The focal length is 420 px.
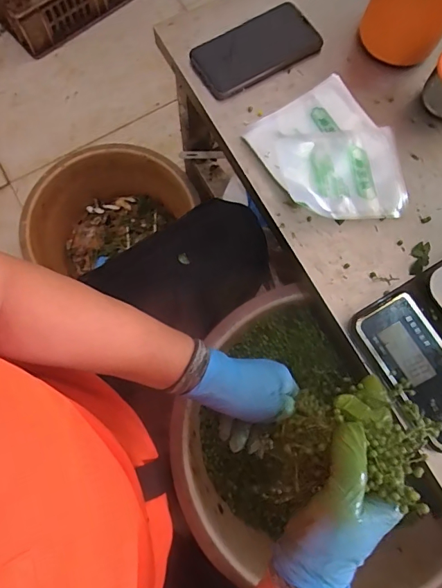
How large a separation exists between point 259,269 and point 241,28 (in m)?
0.302

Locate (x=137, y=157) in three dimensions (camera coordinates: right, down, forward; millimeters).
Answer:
(-170, -279, 850)

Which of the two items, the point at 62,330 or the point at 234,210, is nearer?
the point at 62,330

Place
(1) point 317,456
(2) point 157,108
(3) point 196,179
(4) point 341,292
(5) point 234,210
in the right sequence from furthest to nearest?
(2) point 157,108 → (3) point 196,179 → (5) point 234,210 → (4) point 341,292 → (1) point 317,456

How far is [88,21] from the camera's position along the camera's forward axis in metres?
1.121

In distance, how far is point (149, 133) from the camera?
41.23 inches

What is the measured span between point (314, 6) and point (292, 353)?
460 millimetres

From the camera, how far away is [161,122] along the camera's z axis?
1063mm

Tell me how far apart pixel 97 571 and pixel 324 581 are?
5.75 inches

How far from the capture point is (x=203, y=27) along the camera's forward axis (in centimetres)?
51.3

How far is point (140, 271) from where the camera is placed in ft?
1.524

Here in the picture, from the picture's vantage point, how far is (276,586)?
288 millimetres

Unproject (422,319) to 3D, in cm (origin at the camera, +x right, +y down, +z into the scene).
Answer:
(19.3, 2.4, 39.9)

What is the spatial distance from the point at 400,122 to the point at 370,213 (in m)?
0.137

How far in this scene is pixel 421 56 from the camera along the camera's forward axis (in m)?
0.522

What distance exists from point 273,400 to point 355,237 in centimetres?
20.2

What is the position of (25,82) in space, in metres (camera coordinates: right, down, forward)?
(-0.498, -0.540, 1.063)

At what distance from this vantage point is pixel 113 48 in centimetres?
112.7

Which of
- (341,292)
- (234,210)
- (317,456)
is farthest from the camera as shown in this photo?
(234,210)

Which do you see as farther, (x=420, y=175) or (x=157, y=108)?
(x=157, y=108)

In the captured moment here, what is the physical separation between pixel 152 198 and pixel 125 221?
3.16 inches

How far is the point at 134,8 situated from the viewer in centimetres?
116.5

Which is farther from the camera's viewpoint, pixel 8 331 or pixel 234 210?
pixel 234 210
